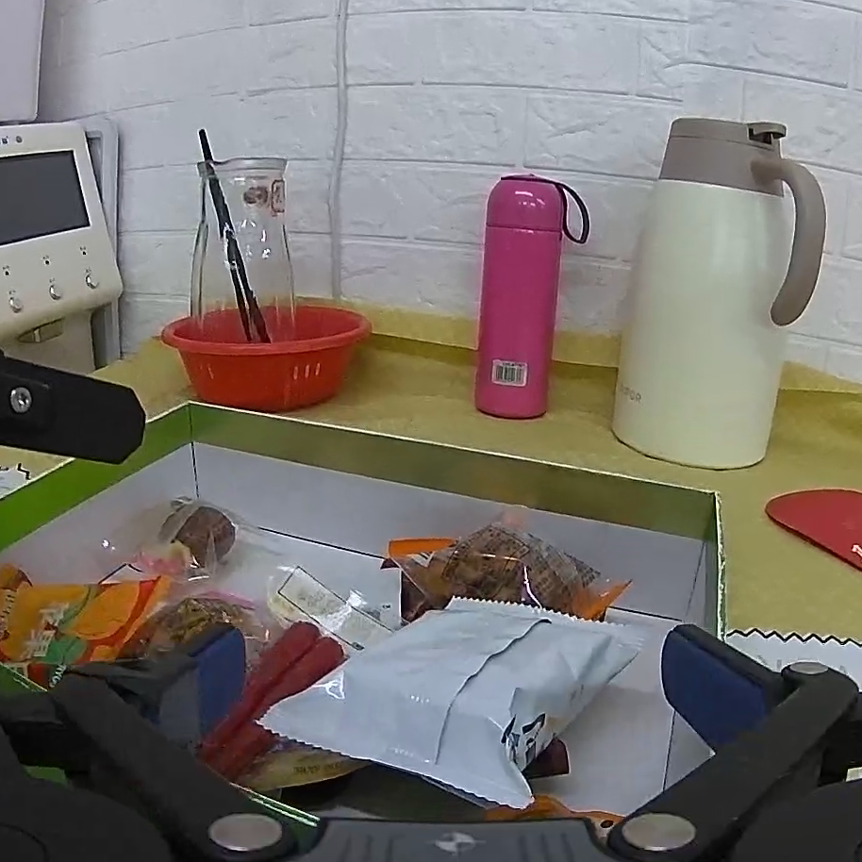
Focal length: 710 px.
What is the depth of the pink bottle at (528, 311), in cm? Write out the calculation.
Real size ≈ 20.1 cm
Endpoints: (518, 419), (542, 177)
Size in pixels = √((542 - 518)² + (419 - 177)²) = 243 px
Distance from the camera = focal length · real size / size in pixels = 710 · 20.1 / 243 = 58.7 cm
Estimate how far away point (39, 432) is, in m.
0.131
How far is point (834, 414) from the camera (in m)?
0.553
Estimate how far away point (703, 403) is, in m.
0.494
